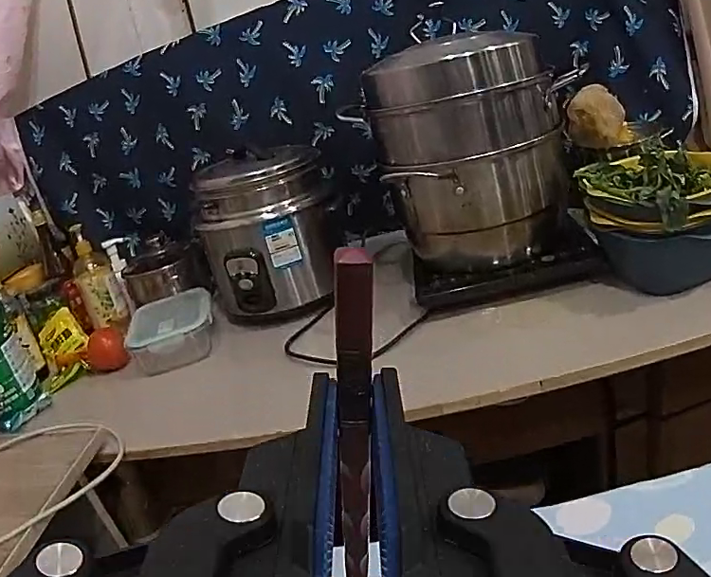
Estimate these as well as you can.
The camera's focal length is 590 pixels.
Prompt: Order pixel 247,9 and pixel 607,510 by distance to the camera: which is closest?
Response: pixel 607,510

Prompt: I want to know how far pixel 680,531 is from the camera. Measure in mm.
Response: 407 millimeters

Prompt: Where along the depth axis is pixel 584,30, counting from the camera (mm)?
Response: 990 millimeters

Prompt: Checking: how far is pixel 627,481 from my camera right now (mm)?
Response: 858 millimeters

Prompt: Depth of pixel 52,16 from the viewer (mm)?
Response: 1163 millimeters

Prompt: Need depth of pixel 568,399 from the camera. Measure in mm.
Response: 777 millimeters

